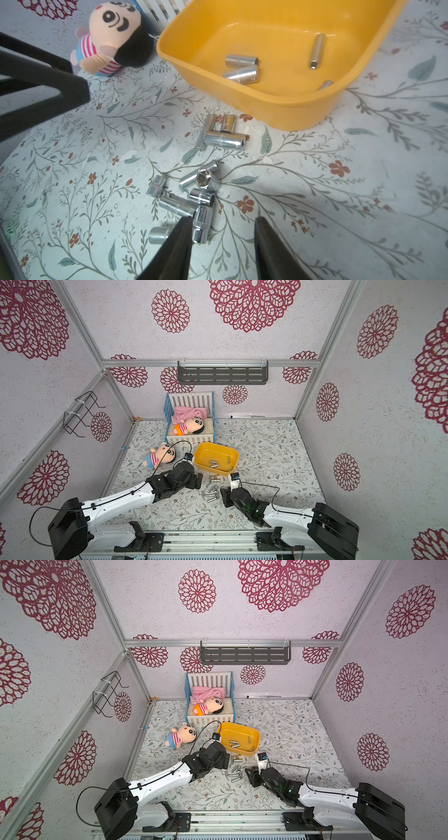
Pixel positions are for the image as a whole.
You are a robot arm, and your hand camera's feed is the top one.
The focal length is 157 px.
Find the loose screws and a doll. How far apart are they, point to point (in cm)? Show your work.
Loose screws: pixel (222, 140), depth ≈ 17.8 cm
Doll: pixel (114, 44), depth ≈ 28.4 cm
Difference in the image plane ≈ 25.3 cm
Depth difference = 28.4 - 17.8 = 10.6 cm
Distance = sqrt(difference in the image plane^2 + depth difference^2) = sqrt(25.3^2 + 10.6^2) = 27.4 cm
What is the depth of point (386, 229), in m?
0.12
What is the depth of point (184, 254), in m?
0.08
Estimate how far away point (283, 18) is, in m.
0.23
